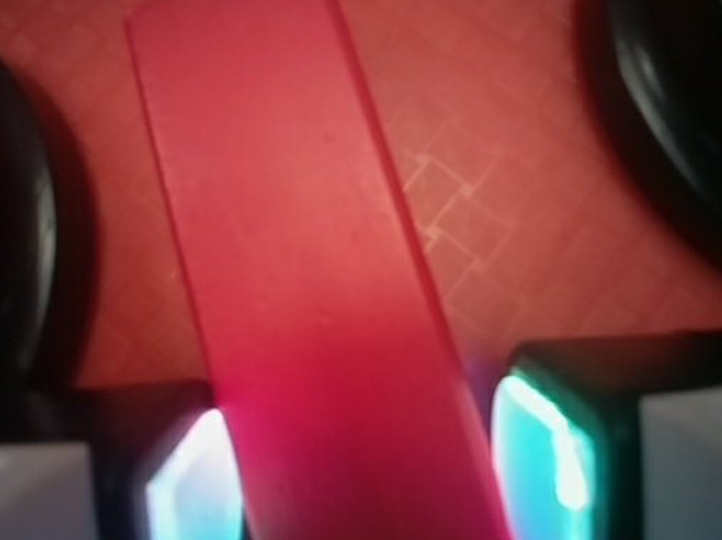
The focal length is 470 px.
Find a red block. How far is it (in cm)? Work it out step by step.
Location: (317, 298)
Endpoints: (197, 321), (423, 260)
Size in the image = √((423 − 197)² + (321 − 260)²) = 234 px
Real size ≈ 2.8 cm
Depth = focal length × real size / size in the image = 470 × 2.8 / 234 = 5.6 cm
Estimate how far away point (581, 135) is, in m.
0.07
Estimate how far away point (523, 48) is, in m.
0.07
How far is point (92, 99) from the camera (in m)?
0.07
